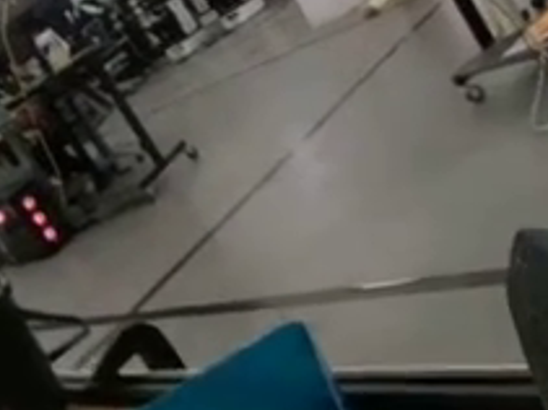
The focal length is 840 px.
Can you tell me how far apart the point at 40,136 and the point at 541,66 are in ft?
10.055

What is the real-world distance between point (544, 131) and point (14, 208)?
10.810ft

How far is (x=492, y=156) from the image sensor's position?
3.348 metres

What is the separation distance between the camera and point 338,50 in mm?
5872

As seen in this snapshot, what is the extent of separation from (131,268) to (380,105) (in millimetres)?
1604

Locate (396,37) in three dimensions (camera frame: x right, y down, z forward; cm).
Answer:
(75.9, -107.2, 544.1)

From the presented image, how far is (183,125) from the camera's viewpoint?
235.68 inches

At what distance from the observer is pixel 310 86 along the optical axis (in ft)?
18.114

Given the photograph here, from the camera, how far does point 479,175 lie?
326.3cm

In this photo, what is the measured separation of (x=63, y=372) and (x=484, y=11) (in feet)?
12.678

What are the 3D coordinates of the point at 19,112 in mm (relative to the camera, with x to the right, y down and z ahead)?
(-1617, -581, 5174)

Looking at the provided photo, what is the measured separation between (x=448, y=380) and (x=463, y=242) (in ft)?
7.986

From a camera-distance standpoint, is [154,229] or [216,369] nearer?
[216,369]

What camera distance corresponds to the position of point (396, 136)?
160.96 inches

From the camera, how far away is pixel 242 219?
421.3cm

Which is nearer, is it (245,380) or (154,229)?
(245,380)

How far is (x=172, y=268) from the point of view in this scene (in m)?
4.029

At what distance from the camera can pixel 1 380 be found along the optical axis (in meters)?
0.658

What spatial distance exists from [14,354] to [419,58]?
14.691 ft

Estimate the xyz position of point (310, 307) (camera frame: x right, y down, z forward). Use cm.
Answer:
(11.3, 34.7, 300.6)
